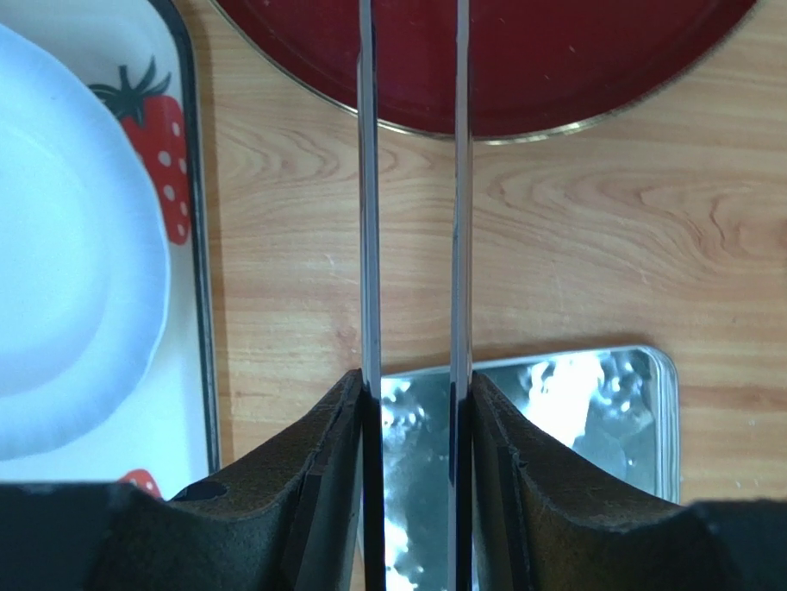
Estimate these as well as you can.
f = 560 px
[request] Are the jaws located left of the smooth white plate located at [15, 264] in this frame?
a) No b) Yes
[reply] a)
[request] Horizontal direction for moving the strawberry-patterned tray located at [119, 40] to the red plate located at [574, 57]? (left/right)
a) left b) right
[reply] b)
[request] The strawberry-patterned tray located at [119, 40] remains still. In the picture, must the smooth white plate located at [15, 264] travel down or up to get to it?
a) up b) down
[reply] a)
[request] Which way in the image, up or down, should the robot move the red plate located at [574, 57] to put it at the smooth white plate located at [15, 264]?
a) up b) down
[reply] b)
